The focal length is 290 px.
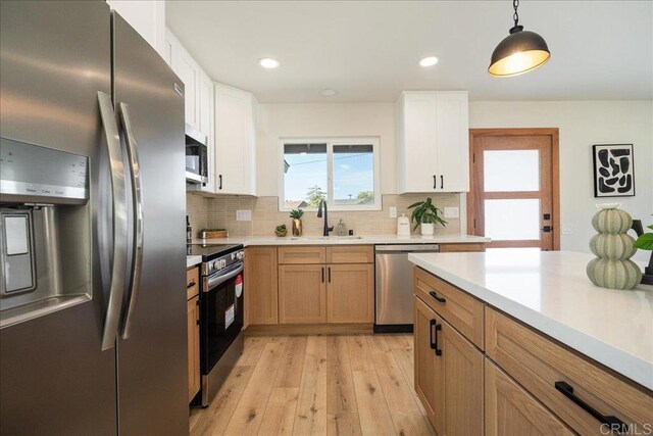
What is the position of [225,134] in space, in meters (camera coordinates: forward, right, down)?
(2.99, -1.04, -0.87)

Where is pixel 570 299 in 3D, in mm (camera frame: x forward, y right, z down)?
(793, 673, 225)

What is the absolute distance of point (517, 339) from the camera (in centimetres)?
80

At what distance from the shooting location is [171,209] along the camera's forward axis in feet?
3.57

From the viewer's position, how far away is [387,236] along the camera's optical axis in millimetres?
3301

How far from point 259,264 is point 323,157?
1.55 m

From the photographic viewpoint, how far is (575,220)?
11.6ft

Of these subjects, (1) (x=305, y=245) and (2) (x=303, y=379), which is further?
(1) (x=305, y=245)

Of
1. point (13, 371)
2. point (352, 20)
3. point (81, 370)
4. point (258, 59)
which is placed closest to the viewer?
point (13, 371)

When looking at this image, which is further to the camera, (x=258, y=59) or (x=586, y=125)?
(x=586, y=125)

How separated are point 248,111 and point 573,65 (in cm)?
321

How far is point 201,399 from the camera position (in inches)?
70.2

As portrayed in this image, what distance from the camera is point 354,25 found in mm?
2086

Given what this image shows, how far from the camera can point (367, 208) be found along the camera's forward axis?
11.6 feet

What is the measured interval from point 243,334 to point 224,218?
55.7 inches

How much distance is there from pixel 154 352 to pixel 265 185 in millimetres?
2686

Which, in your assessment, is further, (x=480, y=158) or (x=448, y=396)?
(x=480, y=158)

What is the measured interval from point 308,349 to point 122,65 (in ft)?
7.91

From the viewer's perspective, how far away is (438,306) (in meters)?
1.36

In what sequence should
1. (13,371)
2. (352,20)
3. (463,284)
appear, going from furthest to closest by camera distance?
(352,20) > (463,284) > (13,371)

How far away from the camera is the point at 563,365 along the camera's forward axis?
641 millimetres

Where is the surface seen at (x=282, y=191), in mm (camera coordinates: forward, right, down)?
(3541, -546, -326)

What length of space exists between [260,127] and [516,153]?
317cm
